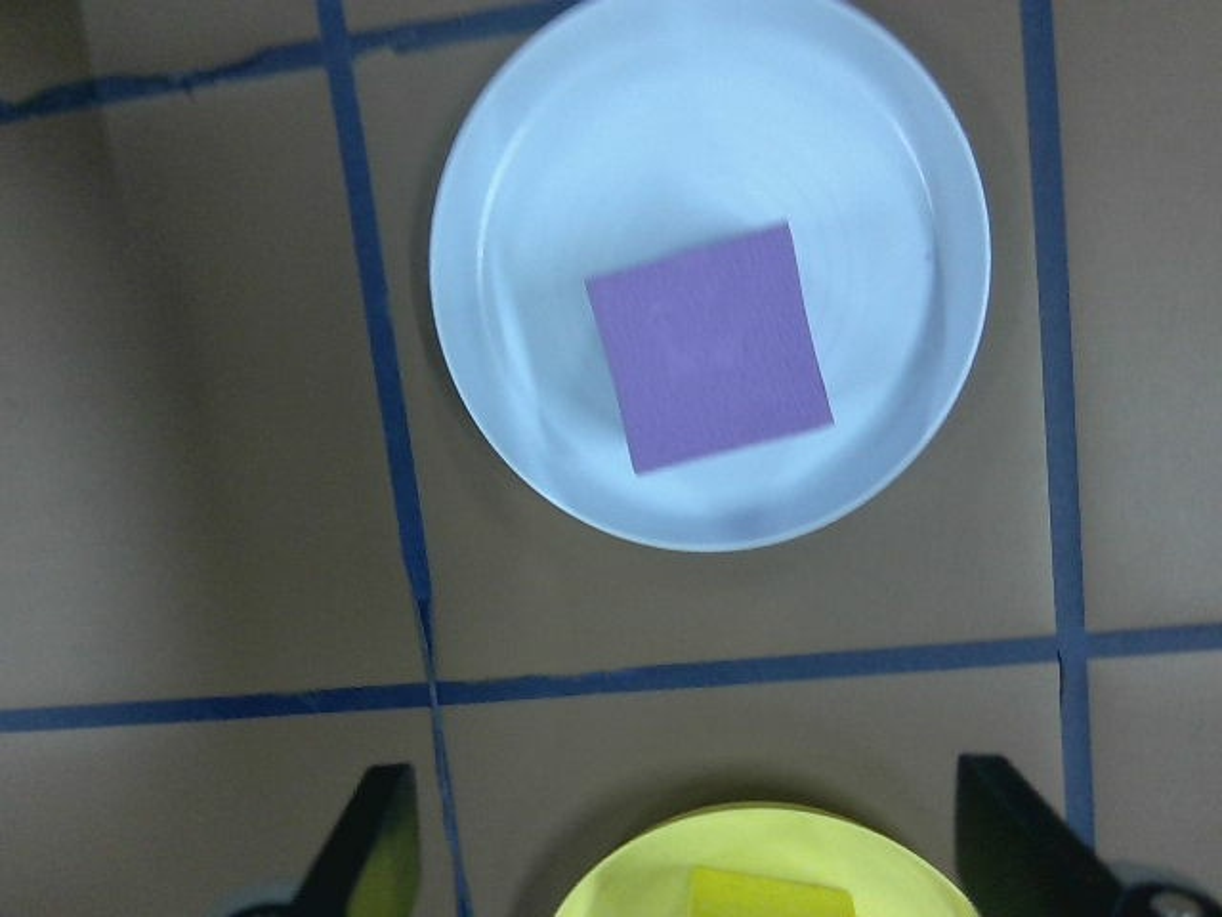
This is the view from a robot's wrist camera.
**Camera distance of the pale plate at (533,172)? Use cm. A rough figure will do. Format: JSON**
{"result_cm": 32}

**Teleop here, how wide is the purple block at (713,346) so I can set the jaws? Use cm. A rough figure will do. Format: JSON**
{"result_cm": 7}

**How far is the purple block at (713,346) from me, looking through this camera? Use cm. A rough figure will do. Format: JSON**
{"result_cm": 31}

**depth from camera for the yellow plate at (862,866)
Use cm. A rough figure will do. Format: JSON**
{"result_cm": 34}

